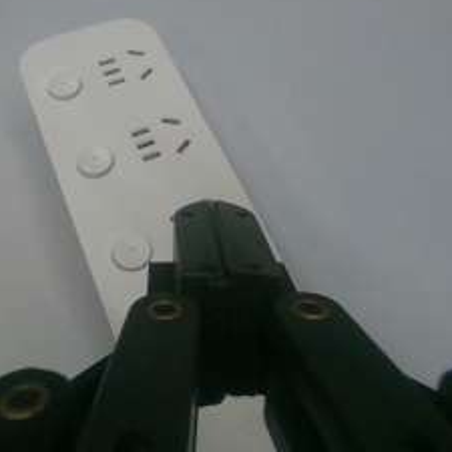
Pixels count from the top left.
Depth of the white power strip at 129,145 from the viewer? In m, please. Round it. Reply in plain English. Somewhere near 0.18 m.
